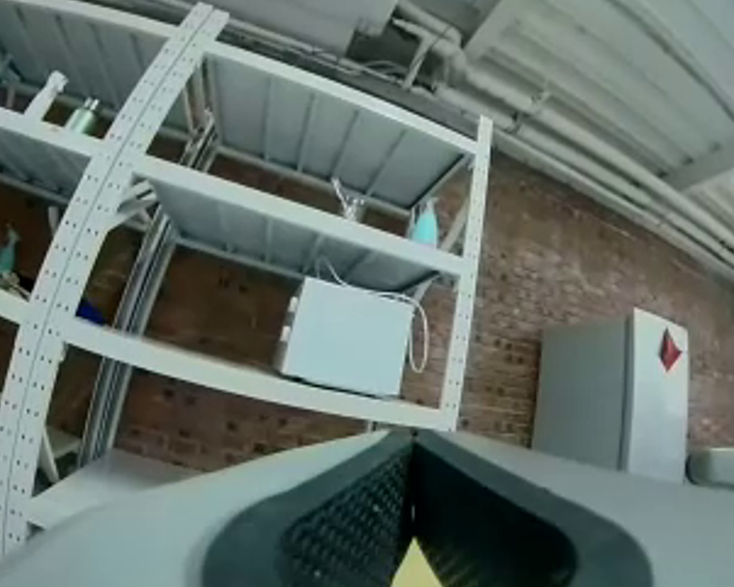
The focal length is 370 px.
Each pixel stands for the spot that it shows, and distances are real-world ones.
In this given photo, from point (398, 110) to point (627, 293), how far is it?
6.874ft

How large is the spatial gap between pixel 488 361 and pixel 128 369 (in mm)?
1513

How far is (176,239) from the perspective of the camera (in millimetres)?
1323

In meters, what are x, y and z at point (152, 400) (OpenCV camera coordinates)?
(-0.791, 0.406, 1.273)

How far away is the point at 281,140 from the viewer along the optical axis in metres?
1.31

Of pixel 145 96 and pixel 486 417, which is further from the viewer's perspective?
pixel 486 417

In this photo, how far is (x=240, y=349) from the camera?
139.6 centimetres

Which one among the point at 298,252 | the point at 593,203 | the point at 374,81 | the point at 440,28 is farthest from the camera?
the point at 593,203

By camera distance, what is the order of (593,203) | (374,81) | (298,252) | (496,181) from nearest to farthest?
1. (298,252)
2. (374,81)
3. (496,181)
4. (593,203)

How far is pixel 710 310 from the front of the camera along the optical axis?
2533 millimetres

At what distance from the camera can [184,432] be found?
1288 millimetres

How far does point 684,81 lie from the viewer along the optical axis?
143.8 cm

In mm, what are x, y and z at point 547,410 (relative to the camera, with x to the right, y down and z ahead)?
(824, 563, 1573)

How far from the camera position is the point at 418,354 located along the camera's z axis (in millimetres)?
1628

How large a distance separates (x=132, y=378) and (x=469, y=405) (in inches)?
54.96

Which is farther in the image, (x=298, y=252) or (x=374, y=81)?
(x=374, y=81)

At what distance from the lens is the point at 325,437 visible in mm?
1443

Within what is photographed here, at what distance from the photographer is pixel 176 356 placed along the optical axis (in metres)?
0.76

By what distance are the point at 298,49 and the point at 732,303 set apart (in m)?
4.44

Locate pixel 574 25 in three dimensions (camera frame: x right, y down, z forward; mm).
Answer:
(1031, -1346, 1392)

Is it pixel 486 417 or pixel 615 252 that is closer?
pixel 486 417

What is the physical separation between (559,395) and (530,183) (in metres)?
1.25

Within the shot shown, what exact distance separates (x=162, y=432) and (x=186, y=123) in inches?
46.39
